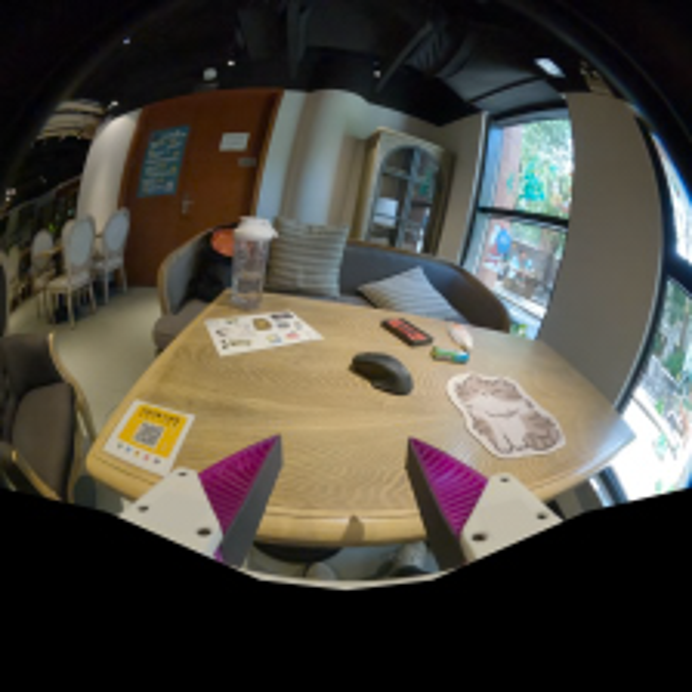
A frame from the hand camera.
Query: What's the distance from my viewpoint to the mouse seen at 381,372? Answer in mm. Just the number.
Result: 450
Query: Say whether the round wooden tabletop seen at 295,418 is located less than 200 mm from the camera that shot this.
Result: no
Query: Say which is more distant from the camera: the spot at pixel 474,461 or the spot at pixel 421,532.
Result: spot at pixel 474,461
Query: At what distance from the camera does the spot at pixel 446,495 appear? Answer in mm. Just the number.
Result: 92
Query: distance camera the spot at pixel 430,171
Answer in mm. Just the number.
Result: 2141
